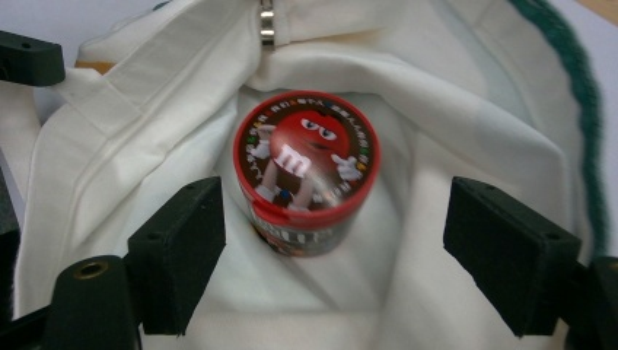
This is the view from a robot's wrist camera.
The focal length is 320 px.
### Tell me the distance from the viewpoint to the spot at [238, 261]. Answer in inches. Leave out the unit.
7.0

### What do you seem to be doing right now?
I seem to be either picking up a small candy container from a white cloth bag or placing it there.

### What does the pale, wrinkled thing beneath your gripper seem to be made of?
White woven fabric

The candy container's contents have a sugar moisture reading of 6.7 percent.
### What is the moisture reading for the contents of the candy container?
The moisture reading is 6.7 percent.

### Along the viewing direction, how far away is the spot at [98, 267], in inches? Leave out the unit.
2.5

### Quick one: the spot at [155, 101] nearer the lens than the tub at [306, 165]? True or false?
False.

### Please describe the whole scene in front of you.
A small round M&M's container with a red-rimmed lid stands on the folds of a white cloth item that looks like an open bag. Two dark gripper fingers reach in from the left and right, on either side of the container. A green edging runs along the right side of the cloth, and a metal fastener is visible near the top.

